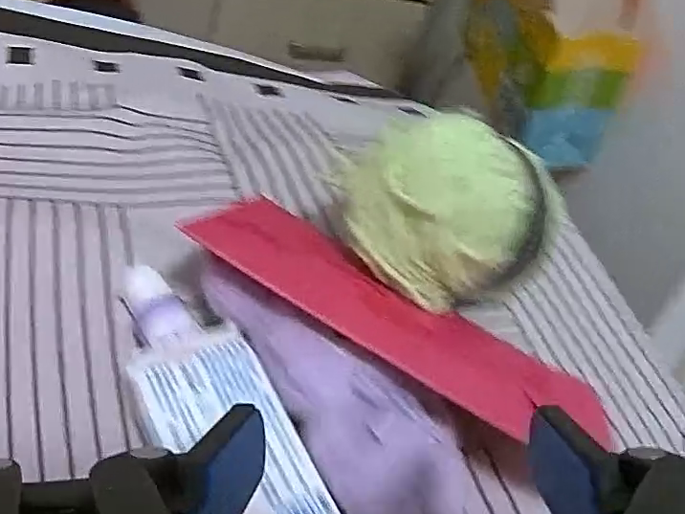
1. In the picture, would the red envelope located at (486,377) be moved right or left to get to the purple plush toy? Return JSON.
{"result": "left"}
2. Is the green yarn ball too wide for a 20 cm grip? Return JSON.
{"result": false}
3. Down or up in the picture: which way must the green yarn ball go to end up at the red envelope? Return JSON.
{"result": "down"}
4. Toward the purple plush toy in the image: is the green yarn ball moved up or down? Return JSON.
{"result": "down"}
